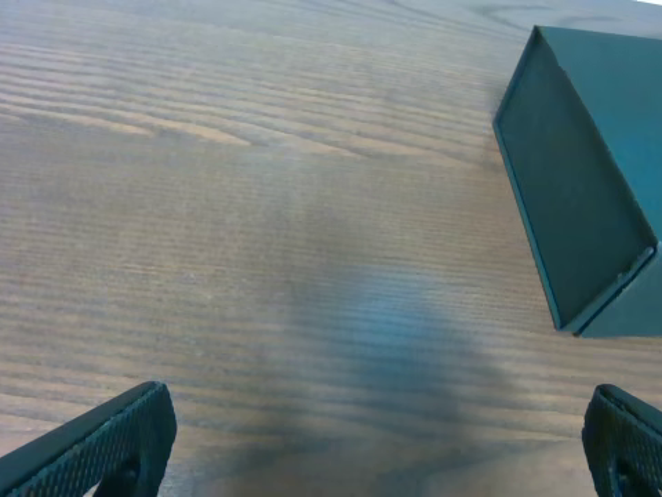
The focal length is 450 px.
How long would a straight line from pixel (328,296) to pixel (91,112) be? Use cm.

20.5 cm.

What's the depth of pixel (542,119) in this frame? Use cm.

26.3 cm.

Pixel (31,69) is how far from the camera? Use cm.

32.8 cm.

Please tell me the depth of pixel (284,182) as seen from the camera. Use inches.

11.2 in.

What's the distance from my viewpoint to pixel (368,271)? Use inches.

9.9 in.

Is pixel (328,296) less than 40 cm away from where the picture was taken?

Yes.

